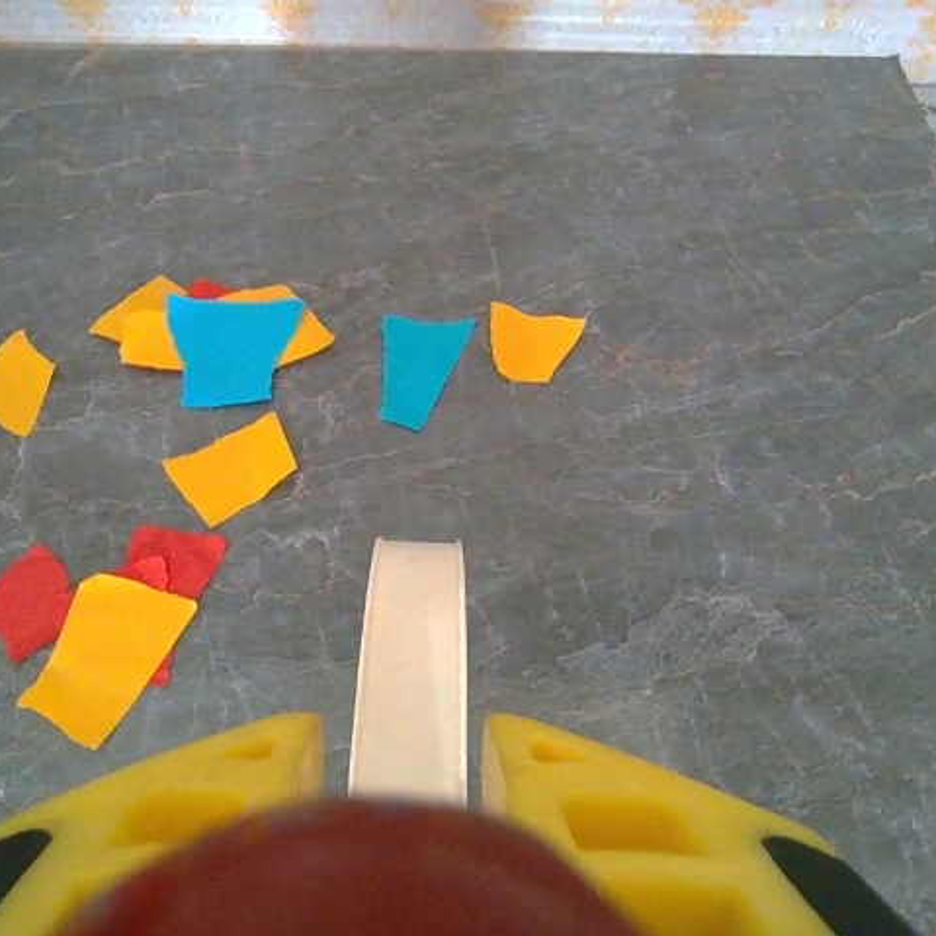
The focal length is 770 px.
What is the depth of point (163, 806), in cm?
7.3
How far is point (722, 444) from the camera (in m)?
0.36
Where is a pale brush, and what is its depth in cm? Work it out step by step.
Location: (413, 645)
Endpoints: (358, 668), (465, 673)
Apparent size = sqrt((465 - 358)^2 + (673 - 668)^2) = 107 px
True size: about 2.2 cm
Distance = focal length * true size / apparent size = 770 * 2.2 / 107 = 15.8 cm
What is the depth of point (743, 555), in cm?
32.9
